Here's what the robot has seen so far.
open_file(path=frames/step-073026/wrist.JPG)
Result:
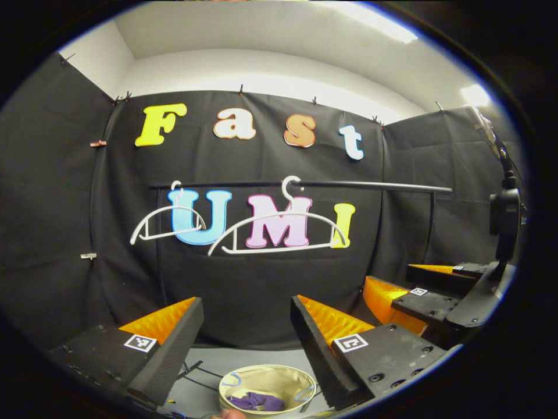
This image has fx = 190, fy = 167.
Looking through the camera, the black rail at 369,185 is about 39.0 centimetres away.
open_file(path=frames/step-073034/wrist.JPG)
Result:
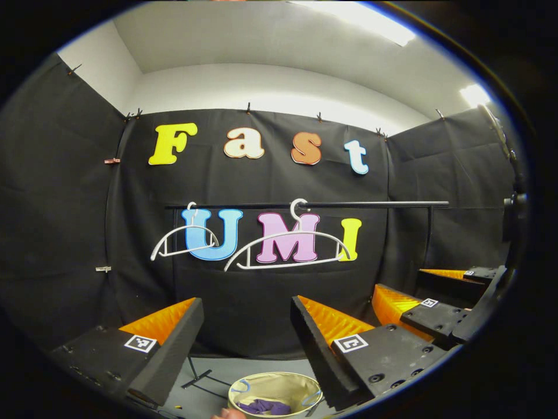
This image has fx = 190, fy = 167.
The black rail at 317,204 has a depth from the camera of 47.0 centimetres.
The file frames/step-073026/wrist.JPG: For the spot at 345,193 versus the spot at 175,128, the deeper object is the spot at 345,193.
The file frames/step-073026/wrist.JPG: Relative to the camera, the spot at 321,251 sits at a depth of 105.0 centimetres.
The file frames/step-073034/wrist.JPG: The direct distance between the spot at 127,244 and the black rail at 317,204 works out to 104.5 centimetres.
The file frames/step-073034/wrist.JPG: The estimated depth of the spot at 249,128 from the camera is 104.9 centimetres.
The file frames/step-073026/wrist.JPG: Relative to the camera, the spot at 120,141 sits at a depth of 71.3 centimetres.
